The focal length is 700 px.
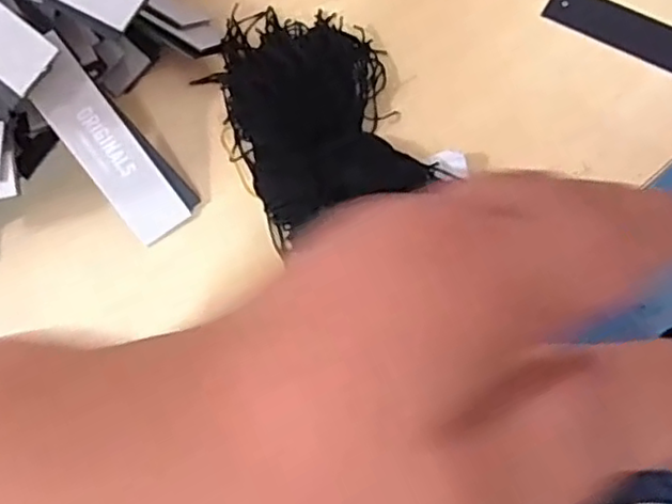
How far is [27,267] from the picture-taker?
42.4 centimetres

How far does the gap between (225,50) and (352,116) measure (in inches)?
3.75

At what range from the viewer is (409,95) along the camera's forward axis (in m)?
0.42

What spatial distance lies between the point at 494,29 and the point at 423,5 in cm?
4.9

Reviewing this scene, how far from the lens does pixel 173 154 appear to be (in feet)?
1.40

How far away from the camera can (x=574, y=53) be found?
409 mm

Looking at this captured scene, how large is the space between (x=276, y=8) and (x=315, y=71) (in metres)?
0.07

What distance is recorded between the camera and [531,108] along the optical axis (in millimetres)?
405

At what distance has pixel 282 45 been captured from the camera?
15.76 inches

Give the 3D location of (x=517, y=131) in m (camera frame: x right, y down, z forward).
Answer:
(0.109, -0.073, 0.400)

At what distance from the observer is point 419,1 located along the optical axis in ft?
1.43

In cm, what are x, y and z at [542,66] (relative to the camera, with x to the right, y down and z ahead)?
(12.9, -11.6, 41.2)

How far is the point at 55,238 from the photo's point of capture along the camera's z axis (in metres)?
0.43

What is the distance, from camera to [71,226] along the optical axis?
16.93 inches

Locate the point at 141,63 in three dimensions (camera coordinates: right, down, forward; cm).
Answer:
(-12.2, -12.1, 43.8)
